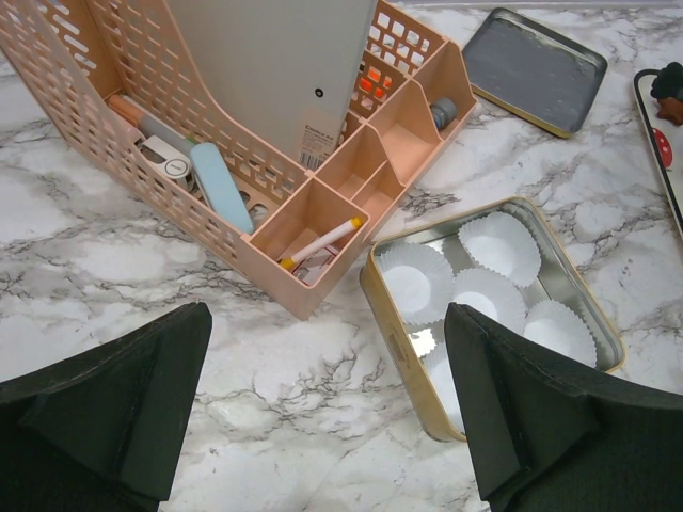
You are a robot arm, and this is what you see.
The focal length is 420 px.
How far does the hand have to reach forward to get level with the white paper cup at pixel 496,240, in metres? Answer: Roughly 0.222m ahead of the tips.
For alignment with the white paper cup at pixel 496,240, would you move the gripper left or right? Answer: I'd say right.
